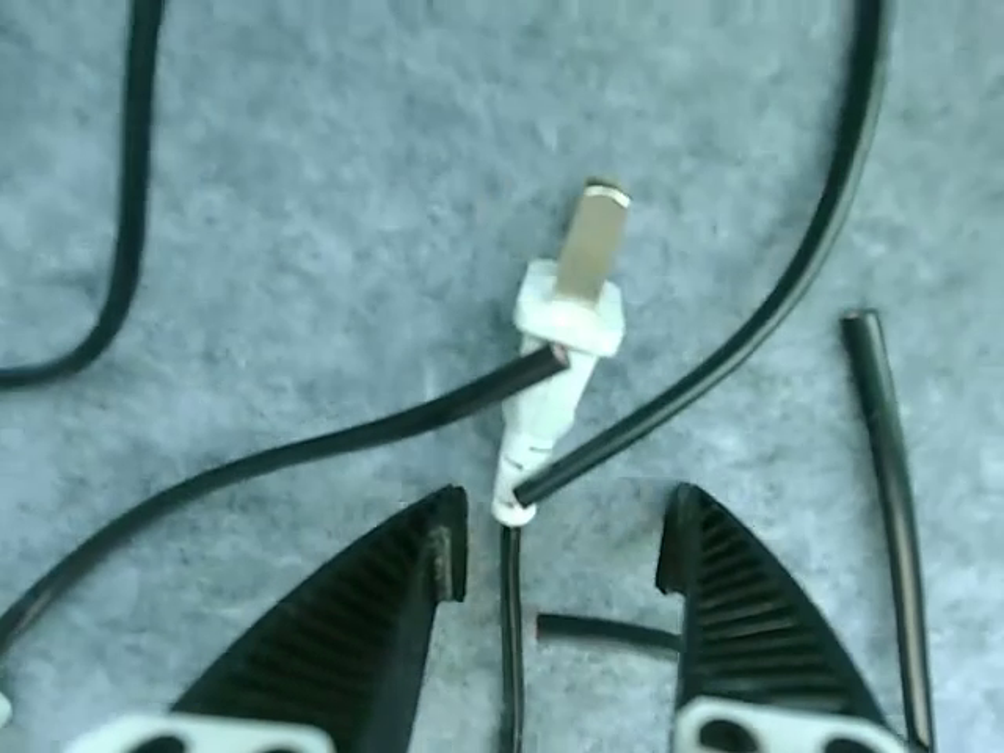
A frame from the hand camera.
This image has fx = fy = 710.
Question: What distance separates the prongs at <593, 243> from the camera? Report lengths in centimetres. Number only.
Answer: 10.6

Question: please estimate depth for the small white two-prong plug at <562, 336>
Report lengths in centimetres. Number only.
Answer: 10.7

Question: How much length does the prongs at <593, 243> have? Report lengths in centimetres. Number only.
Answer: 1.8

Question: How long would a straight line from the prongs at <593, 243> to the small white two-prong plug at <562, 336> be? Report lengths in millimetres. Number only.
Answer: 15

